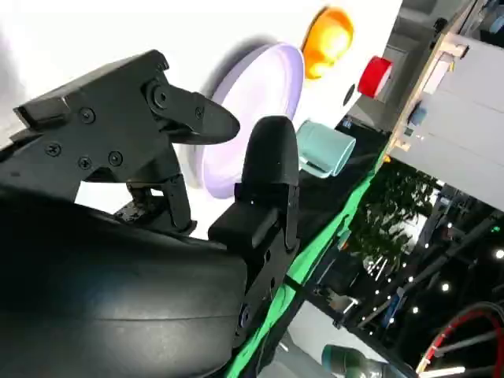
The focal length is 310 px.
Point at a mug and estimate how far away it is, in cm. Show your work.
Pixel: (324, 149)
Edge pixels: (311, 173), (330, 128)
Apparent span = sqrt((330 - 311)**2 + (173 - 128)**2) = 49 px
Real span ~ 8.8 cm
Depth = focal length * real span / apparent span = 310 * 8.8 / 49 = 55.7 cm
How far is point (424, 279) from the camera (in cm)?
400.0
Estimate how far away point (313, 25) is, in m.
0.396
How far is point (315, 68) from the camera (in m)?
0.417
